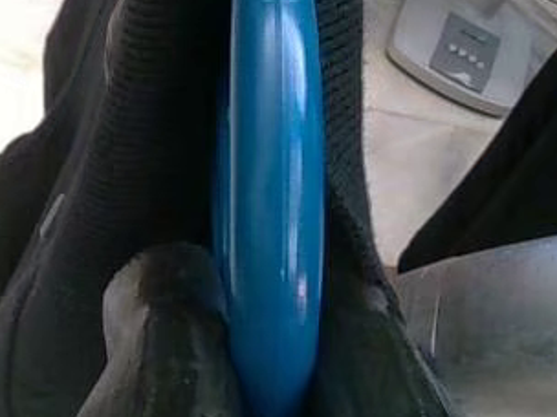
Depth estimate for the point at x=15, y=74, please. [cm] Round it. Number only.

98

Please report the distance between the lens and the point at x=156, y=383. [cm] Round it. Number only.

6

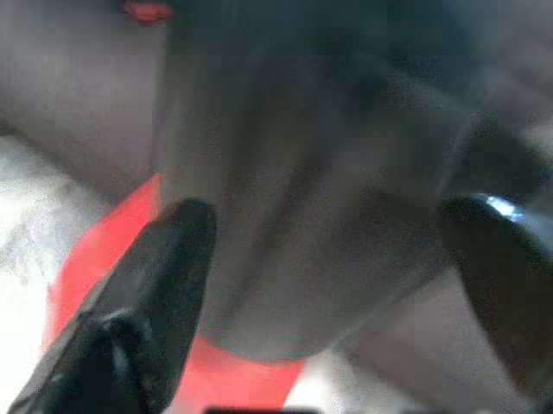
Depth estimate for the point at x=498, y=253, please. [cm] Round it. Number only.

8

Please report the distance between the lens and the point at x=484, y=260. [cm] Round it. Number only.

8

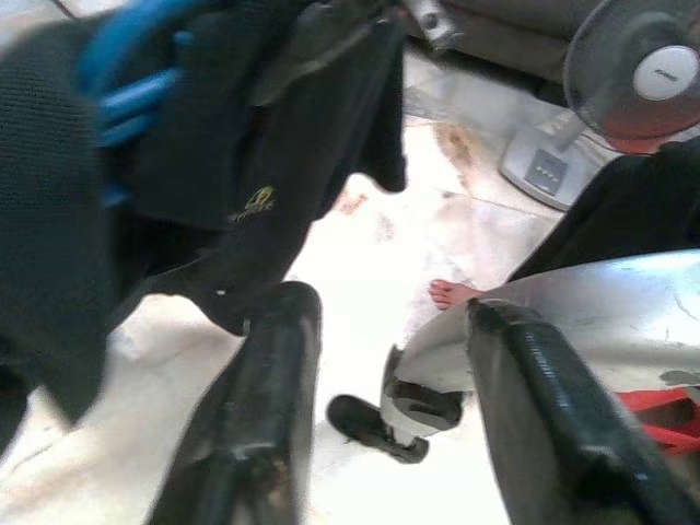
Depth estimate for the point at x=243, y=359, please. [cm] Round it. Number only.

7

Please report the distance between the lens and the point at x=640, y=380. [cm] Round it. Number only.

30

